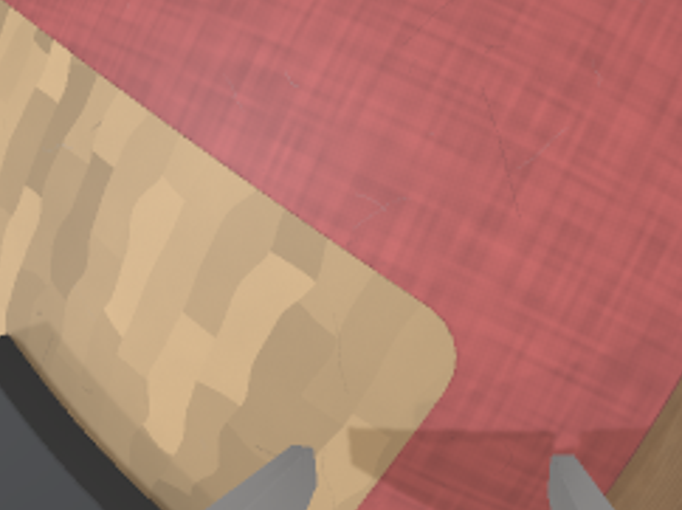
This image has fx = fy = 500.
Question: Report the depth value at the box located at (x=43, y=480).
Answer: 14.6 centimeters

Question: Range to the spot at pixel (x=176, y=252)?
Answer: 14.1 centimeters

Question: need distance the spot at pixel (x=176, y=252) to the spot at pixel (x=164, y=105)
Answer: 4.3 centimeters

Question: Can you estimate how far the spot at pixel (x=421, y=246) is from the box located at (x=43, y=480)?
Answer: 15.5 centimeters

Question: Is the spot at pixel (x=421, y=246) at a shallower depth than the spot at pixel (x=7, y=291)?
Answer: yep

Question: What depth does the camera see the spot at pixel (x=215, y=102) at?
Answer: 13.4 centimeters

